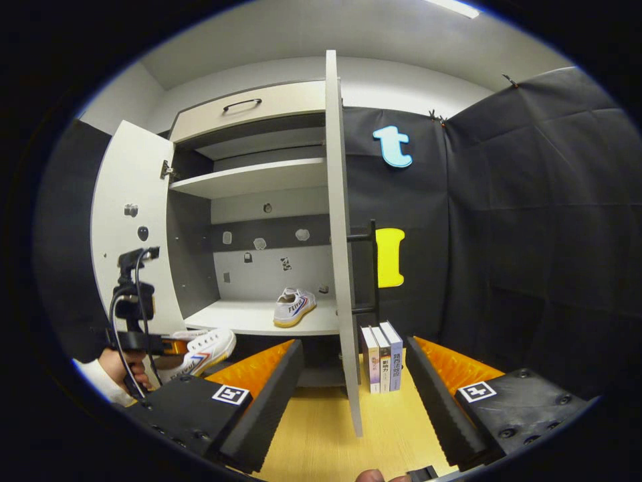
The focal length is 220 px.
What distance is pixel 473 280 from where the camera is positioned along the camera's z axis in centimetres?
83.7

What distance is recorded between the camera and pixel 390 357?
1.719 feet

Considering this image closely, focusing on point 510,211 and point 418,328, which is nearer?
point 510,211

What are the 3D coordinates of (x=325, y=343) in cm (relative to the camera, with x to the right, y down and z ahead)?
(0.5, 43.3, 72.6)

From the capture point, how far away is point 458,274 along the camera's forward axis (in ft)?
3.037

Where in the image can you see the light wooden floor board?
(324, 435)

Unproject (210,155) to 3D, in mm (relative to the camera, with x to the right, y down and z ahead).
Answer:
(-429, -362, 683)

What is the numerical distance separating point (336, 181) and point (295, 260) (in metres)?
0.599

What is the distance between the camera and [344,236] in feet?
0.711

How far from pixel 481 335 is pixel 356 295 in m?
0.687

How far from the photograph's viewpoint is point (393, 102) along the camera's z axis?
3.405ft

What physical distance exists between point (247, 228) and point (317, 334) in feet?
1.683

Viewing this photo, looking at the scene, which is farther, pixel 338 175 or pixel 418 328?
pixel 418 328

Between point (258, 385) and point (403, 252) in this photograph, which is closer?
point (258, 385)

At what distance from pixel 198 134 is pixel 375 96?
44.06 inches

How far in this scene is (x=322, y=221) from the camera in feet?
2.546

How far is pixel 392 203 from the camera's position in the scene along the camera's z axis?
99.5 centimetres

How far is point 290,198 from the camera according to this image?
0.783 meters
